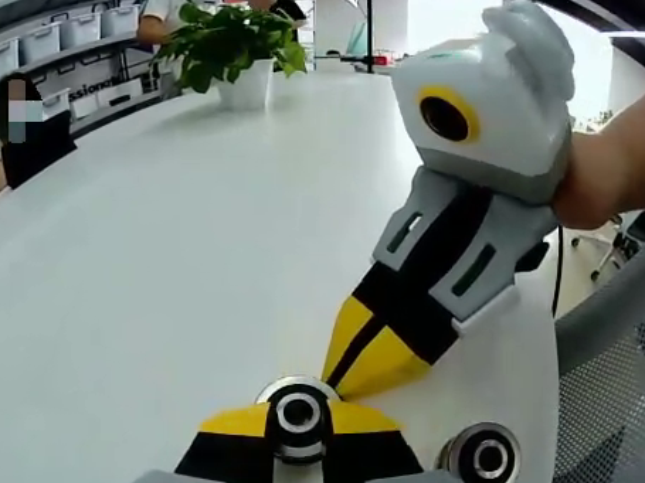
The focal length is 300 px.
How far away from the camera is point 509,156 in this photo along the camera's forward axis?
3.73 inches

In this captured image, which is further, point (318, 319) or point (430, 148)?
point (318, 319)

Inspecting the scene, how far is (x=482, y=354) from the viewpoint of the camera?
15.9 centimetres

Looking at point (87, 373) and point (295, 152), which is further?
point (295, 152)

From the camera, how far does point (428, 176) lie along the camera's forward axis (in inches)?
6.15

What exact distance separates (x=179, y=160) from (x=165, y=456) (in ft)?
1.35

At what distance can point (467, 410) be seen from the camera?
13.1cm

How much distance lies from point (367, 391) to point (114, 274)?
225mm

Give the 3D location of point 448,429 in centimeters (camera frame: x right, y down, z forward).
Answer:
(6.7, 9.6, 12.3)

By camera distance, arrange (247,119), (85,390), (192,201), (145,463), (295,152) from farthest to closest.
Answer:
(247,119) → (295,152) → (192,201) → (85,390) → (145,463)

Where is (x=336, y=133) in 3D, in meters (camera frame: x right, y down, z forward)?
(0.025, -0.184, 0.488)

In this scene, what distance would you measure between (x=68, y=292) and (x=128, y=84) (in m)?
2.50

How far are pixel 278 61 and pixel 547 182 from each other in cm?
73.7

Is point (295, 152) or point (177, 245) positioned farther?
point (295, 152)

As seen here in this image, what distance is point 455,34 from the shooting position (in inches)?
147.89

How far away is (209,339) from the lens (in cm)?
16.8

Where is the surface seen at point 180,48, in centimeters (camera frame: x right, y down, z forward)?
(-31.6, -45.3, 52.9)

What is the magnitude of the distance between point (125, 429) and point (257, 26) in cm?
73.0

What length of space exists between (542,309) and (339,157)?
30.5 centimetres

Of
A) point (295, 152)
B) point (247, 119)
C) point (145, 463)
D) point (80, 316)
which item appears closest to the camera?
point (145, 463)

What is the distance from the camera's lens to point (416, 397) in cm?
14.0

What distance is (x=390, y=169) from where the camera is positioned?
370mm

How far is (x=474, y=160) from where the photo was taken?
0.369 feet
